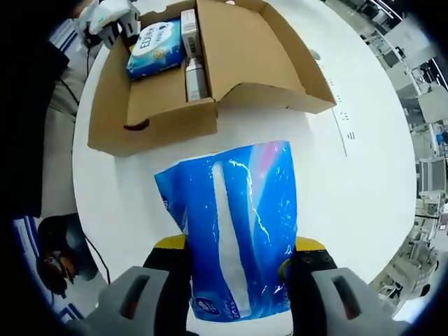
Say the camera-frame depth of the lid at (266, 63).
0.154 metres
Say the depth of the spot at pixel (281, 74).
0.164 metres
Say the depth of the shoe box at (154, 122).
0.117 metres
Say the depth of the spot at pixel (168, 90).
0.197 metres
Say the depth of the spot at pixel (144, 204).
0.186 metres
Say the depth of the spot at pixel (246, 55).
0.140 metres
